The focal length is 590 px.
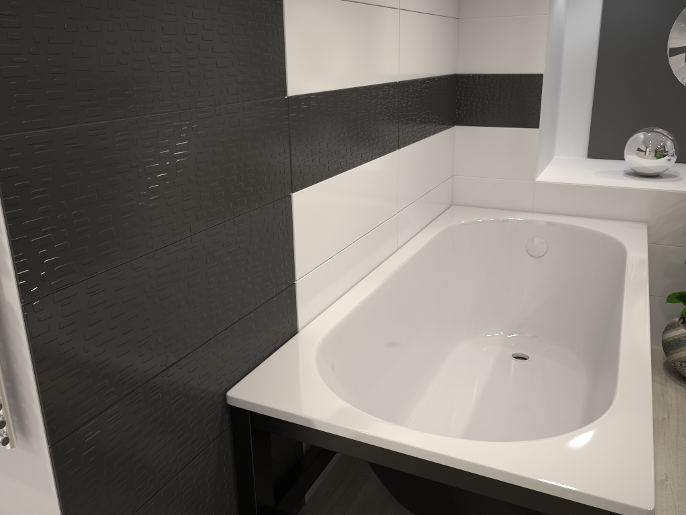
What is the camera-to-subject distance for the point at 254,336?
1.66m

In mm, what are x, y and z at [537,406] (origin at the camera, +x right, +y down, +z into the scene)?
(846, 732, 2580)

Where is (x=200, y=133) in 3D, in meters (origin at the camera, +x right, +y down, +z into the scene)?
(-0.33, -0.24, 1.36)

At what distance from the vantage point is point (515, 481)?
1.24 metres

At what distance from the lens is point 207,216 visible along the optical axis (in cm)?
141

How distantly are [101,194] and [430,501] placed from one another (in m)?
1.22

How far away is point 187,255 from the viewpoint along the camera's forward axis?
137 centimetres

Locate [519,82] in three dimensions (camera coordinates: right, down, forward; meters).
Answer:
(0.92, -0.81, 3.09)

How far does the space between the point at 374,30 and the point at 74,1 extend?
1338mm

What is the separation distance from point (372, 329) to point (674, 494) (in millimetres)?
1216

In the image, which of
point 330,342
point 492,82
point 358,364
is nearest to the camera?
point 330,342

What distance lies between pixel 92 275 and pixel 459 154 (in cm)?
254

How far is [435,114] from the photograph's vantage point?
9.70ft

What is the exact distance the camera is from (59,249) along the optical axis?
1051mm

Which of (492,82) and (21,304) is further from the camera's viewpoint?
(492,82)

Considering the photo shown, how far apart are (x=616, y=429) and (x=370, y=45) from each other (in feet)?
4.86

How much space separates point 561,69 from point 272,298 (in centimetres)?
278

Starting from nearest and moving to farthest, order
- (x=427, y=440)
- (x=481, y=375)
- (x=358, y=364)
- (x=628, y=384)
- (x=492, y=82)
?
(x=427, y=440) < (x=628, y=384) < (x=358, y=364) < (x=481, y=375) < (x=492, y=82)

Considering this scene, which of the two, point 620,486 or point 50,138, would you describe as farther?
point 620,486

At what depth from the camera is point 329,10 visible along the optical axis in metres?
1.84

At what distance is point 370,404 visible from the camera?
86.2 inches

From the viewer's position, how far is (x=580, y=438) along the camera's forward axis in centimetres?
135
